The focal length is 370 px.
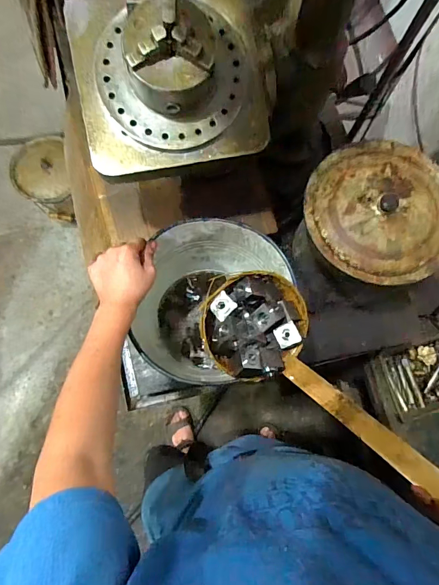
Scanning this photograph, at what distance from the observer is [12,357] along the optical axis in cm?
136.8

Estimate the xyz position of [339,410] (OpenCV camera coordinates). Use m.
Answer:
(0.138, 0.138, 0.424)

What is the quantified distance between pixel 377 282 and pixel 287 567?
46.8 cm

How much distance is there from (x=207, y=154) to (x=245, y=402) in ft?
3.334

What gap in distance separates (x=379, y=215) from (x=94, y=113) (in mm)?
465

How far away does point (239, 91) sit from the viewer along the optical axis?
1.849 ft

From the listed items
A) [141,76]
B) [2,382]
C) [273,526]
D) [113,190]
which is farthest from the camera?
[2,382]

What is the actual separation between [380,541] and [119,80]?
2.023ft

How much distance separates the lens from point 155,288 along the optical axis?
645 millimetres

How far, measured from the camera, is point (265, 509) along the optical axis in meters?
0.313

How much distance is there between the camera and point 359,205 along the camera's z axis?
2.074 feet

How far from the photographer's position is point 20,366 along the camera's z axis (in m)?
1.378

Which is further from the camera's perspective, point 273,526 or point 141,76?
point 141,76

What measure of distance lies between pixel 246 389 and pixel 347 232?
0.888 m

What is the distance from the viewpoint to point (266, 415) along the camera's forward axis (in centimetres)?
135.9

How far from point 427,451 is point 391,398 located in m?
0.194

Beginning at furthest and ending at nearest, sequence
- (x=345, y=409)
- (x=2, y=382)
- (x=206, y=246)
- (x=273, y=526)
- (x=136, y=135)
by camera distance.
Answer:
(x=2, y=382) → (x=206, y=246) → (x=136, y=135) → (x=345, y=409) → (x=273, y=526)

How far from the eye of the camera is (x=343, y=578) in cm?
22.3

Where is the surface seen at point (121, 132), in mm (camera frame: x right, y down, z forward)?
(-142, -229, 552)

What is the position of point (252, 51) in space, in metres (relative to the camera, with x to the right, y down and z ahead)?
(0.048, -0.349, 0.571)

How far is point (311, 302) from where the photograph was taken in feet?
2.575

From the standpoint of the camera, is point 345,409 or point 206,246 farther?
point 206,246
